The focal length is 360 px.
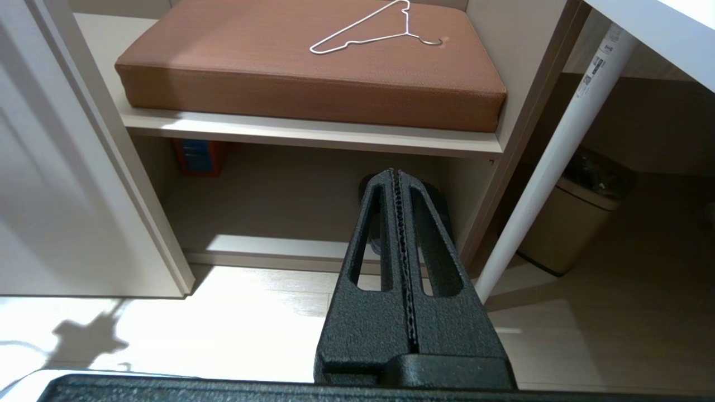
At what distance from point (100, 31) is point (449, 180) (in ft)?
3.138

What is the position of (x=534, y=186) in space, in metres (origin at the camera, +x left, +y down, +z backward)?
(-0.289, -0.026, -0.587)

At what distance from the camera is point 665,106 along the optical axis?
1.118 m

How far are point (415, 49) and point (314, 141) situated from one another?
0.278 meters

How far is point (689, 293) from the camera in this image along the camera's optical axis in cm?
95.9

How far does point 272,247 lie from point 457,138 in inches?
20.97

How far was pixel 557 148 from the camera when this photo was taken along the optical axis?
529mm

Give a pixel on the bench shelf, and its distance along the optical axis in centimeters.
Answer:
[313, 134], 65.2 centimeters

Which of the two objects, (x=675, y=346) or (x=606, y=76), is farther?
(x=675, y=346)

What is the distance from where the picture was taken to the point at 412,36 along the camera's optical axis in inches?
29.46

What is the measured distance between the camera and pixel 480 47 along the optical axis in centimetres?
73.6

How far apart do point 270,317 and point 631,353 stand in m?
0.857

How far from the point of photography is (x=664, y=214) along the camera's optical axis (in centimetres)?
115.0

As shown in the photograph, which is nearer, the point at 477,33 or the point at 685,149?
the point at 477,33

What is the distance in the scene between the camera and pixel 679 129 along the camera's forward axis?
1180mm

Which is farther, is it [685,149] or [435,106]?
[685,149]

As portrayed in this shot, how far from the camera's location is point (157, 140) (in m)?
0.935

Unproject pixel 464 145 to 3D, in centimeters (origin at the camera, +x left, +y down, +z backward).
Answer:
(-19.4, -10.3, -65.7)
